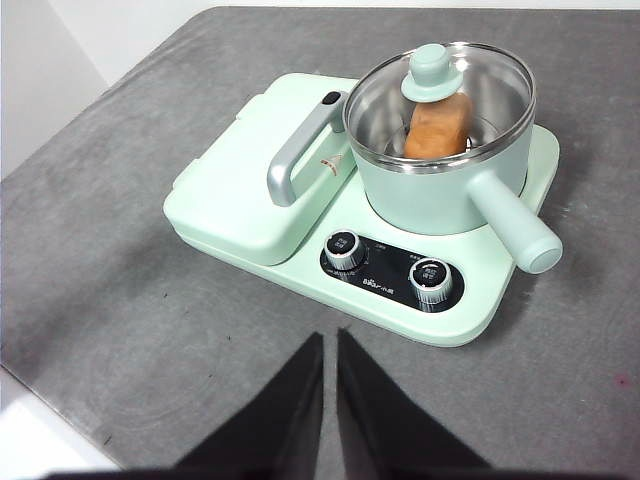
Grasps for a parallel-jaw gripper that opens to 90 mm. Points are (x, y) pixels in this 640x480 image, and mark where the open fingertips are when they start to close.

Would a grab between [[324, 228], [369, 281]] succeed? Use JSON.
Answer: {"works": true}

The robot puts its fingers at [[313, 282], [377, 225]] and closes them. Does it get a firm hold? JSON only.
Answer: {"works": false, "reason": "blocked"}

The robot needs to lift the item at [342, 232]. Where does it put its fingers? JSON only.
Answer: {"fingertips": [[327, 226], [367, 284]]}

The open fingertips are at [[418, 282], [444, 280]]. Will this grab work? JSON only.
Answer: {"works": false, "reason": "too_narrow"}

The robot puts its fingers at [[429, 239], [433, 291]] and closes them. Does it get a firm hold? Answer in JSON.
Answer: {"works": false, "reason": "finger_hits_object"}

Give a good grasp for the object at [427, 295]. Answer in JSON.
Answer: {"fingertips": [[399, 289], [464, 279]]}

